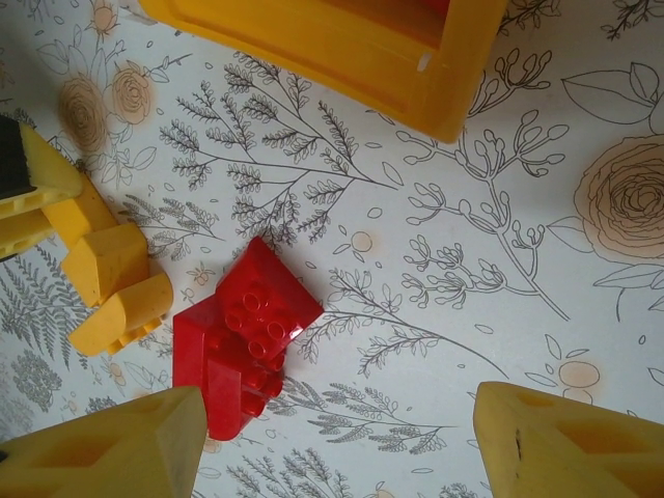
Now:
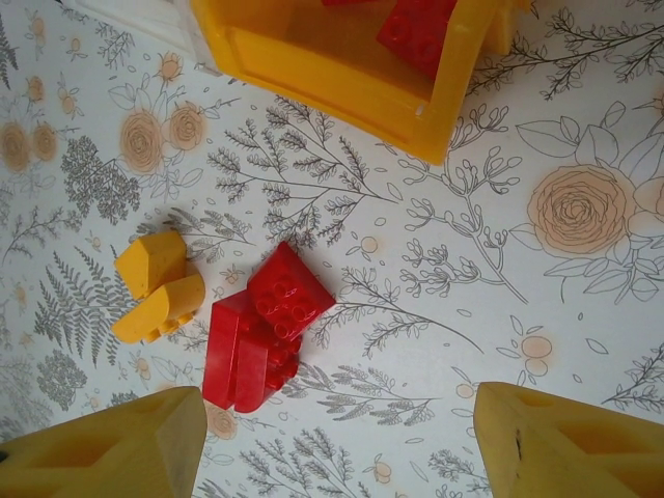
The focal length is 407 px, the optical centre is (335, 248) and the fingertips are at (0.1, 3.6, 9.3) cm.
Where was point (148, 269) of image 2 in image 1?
[97, 274]
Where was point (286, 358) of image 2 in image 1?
[266, 378]
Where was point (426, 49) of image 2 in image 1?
out of view
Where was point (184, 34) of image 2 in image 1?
out of view
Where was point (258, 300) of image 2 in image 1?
[228, 312]
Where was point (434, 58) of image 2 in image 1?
out of view
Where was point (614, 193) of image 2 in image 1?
out of view
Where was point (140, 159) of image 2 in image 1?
[84, 136]
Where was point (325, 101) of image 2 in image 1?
[293, 55]
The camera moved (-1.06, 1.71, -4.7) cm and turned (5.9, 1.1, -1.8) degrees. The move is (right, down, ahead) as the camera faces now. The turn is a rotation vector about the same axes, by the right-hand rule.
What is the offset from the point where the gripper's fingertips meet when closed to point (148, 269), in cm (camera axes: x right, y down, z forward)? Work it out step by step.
Same point in image 1: (97, 274)
Lens distortion: small
With the camera's turn undone = (97, 274) rotated by (-5.9, -1.1, 1.8) degrees = (82, 309)
Shift in x = 82 − 148 = -66 px
Pixels from centre = 82 − 335 = -253 px
Depth = (focal length × move right − pixels from centre × move ahead) / shift = (407 × (-1.06) − (-253) × (-4.7)) / (-66) = (-431.42 − 1189.1) / (-66) = -1620.52 / (-66) = 24.6 cm
Right of the camera = (x − centre x) × depth / focal length = (148 − 335) × 24.6 / 407 = -11.3 cm
Down from the camera = (y − centre y) × depth / focal length = (269 − 248) × 24.6 / 407 = 1.3 cm
From the fingertips = (right, down, depth) − fingertips = (-11.3, 1.3, 24.6) − (0.1, 3.6, 9.3) = (-11.4, -2.3, 15.3) cm
Between the fingers? no
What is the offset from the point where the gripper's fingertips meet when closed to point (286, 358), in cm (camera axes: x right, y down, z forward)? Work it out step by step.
Same point in image 1: (266, 378)
Lens distortion: small
With the camera's turn undone = (266, 378) rotated by (-5.9, -1.1, 1.8) degrees = (250, 424)
Shift in y = 424 − 358 = 66 px
Pixels from centre = 424 − 248 = 176 px
Depth = (focal length × move down − pixels from centre × move ahead) / shift = (407 × 1.71 − 176 × (-4.7)) / 66 = (695.97 − (-827.2)) / 66 = 1523.17 / 66 = 23.1 cm
Right of the camera = (x − centre x) × depth / focal length = (286 − 335) × 23.1 / 407 = -2.8 cm
Down from the camera = (y − centre y) × depth / focal length = (358 − 248) × 23.1 / 407 = 6.2 cm
From the fingertips = (right, down, depth) − fingertips = (-2.8, 6.2, 23.1) − (0.1, 3.6, 9.3) = (-2.9, 2.6, 13.8) cm
Between the fingers? no
